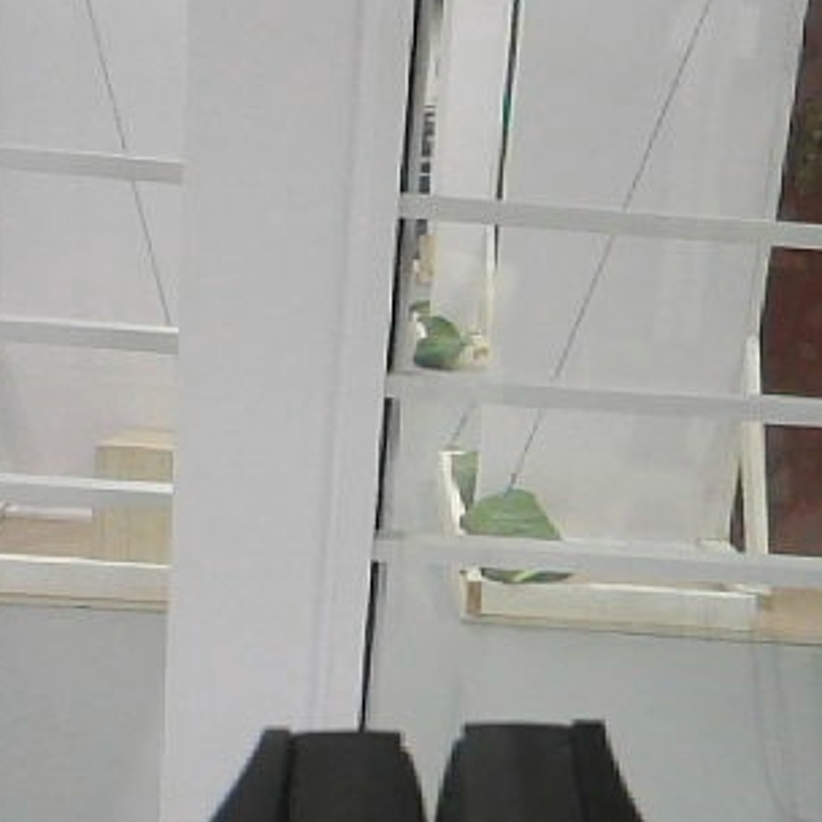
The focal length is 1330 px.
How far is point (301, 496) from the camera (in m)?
0.49
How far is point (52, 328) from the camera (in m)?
0.53
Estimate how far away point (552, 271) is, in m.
0.52
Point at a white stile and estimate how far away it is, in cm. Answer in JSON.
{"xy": [285, 350], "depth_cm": 47.4}
